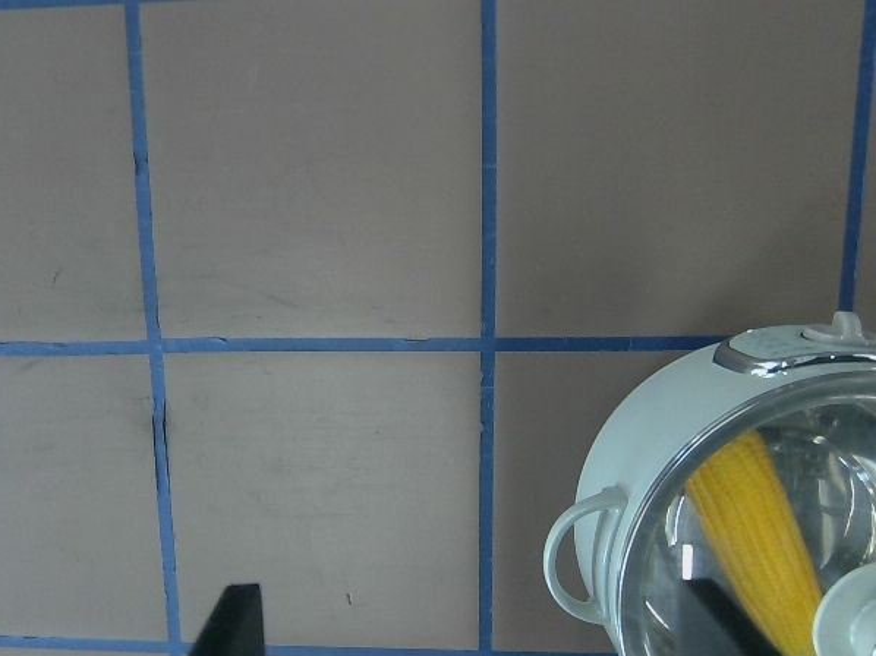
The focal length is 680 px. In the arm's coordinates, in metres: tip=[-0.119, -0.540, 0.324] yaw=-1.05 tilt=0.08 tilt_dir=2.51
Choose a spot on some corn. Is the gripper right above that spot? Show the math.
Corn: pixel (737, 491)
Going straight down, the gripper lands at: (462, 372)
Error right in the picture ≈ 0.154 m
Error up in the picture ≈ -0.051 m
Picture right, in the arm's axes = (cos(yaw), sin(yaw)) = (cos(-1.05), sin(-1.05)) = (0.498, -0.867)
Picture up, in the arm's axes = (-sin(yaw), cos(yaw)) = (0.867, 0.498)
Move = error right × picture right + error up × picture up = 0.154 × (0.498, -0.867) + (-0.051) × (0.867, 0.498) = (0.032, -0.159) m
Target = tip + move = (-0.119, -0.540) + (0.032, -0.159) = (-0.087, -0.699) m
Length of the move = √(0.032² + (-0.159)²) = 0.162 m
Lined up (within 0.02 m)? 0.162 ≥ 0.02, so no
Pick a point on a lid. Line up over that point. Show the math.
Lid: pixel (761, 511)
Going straight down, the gripper lands at: (462, 372)
Error right in the picture ≈ 0.167 m
Error up in the picture ≈ -0.064 m
Picture right, in the arm's axes = (cos(yaw), sin(yaw)) = (cos(-1.05), sin(-1.05)) = (0.498, -0.867)
Picture up, in the arm's axes = (-sin(yaw), cos(yaw)) = (0.867, 0.498)
Move = error right × picture right + error up × picture up = 0.167 × (0.498, -0.867) + (-0.064) × (0.867, 0.498) = (0.028, -0.177) m
Target = tip + move = (-0.119, -0.540) + (0.028, -0.177) = (-0.091, -0.717) m
Length of the move = √(0.028² + (-0.177)²) = 0.179 m
Lined up before moving (within 0.02 m)? 0.179 ≥ 0.02, so no
